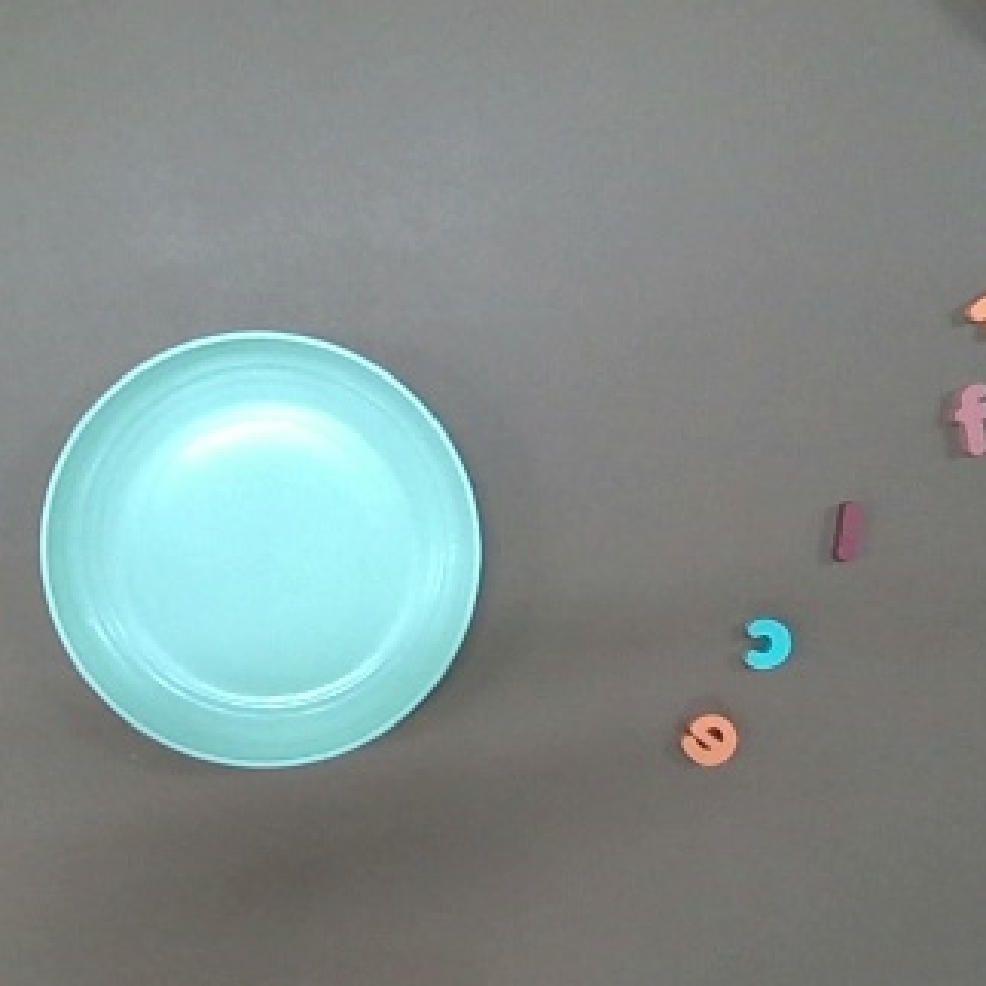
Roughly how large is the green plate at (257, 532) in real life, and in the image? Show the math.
Actual span ≈ 19.7 cm
Edges: (41, 551), (480, 551)
Span in the image = 480 - 41 = 439 px
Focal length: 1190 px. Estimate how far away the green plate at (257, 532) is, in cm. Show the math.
Distance from the camera = focal length * actual span / span in the image = 1190 * 19.7 / 439 = 53.4 cm
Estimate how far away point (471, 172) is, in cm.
53.4
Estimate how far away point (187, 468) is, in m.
0.54
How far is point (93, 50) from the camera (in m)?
0.52
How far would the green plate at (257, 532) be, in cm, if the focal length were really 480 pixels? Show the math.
Distance from the camera = focal length * actual span / span in the image = 480 * 19.7 / 439 = 21.5 cm
